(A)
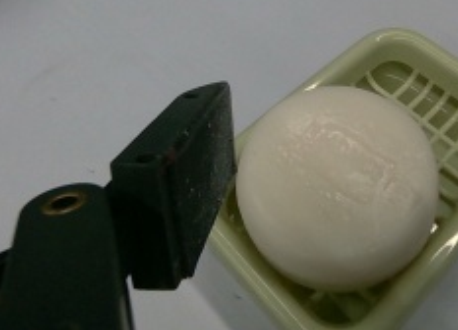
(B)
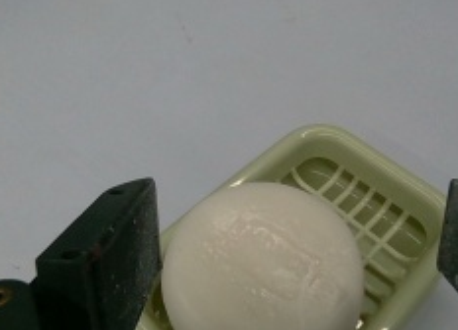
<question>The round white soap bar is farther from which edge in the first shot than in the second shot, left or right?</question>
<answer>Left</answer>
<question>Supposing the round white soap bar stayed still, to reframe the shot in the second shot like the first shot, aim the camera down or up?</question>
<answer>Down</answer>
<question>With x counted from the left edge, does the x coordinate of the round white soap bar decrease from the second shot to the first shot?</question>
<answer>No</answer>
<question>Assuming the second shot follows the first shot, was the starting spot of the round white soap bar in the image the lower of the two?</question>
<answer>No</answer>
